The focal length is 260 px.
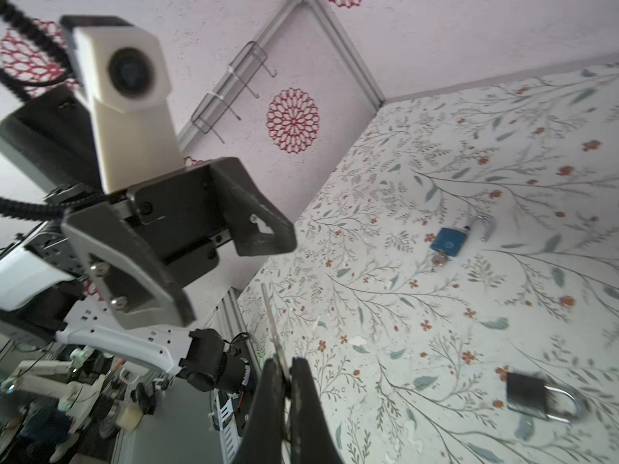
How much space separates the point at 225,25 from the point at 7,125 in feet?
2.062

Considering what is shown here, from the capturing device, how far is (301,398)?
74mm

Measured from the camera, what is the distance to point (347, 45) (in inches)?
29.58

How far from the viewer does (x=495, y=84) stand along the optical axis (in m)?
0.535

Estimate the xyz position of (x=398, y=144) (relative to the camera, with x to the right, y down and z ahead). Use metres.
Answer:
(0.209, -0.196, 0.636)

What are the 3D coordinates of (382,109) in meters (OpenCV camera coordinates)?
(0.212, -0.340, 0.781)

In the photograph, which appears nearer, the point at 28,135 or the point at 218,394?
the point at 28,135

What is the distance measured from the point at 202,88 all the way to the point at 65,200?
0.564 metres

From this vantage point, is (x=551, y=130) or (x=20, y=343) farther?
(x=551, y=130)

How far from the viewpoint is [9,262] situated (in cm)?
23.0

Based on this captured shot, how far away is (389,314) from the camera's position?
0.414 metres

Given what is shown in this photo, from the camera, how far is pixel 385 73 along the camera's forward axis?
76.2cm

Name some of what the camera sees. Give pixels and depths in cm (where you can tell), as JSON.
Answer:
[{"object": "small silver key", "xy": [271, 317]}, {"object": "blue padlock", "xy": [449, 241], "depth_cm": 40.1}]

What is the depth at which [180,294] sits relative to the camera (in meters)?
0.097

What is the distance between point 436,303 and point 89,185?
41.3cm

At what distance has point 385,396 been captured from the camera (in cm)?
35.4

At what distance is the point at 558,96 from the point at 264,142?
1.985 feet
